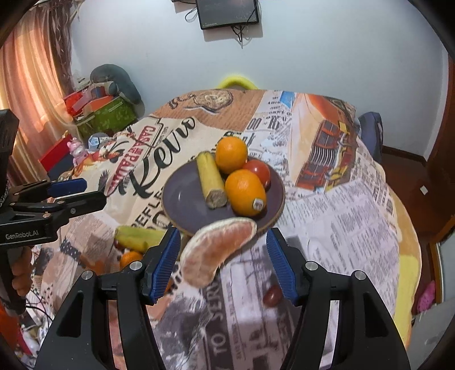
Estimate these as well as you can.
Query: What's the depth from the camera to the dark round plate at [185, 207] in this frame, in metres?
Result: 0.265 metres.
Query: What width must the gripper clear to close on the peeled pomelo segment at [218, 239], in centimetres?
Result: 4.5 centimetres.
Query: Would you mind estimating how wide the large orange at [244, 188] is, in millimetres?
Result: 47 millimetres.
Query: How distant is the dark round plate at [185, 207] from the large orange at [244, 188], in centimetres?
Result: 10.1 centimetres.
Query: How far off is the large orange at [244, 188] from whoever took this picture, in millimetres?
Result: 216 millimetres.
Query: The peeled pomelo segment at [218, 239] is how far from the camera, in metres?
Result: 0.189 metres.
